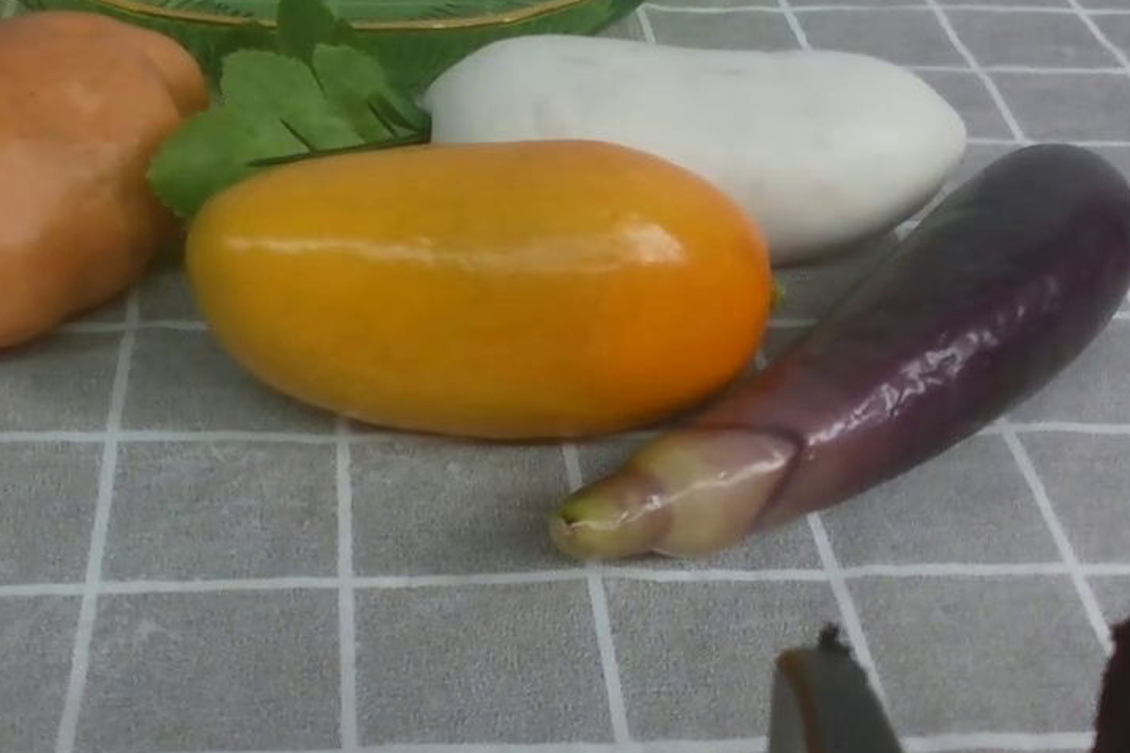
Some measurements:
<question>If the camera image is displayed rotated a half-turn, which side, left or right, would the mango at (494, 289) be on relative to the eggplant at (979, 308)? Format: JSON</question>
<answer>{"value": "right"}</answer>
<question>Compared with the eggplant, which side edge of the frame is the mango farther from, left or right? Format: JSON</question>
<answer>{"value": "right"}</answer>
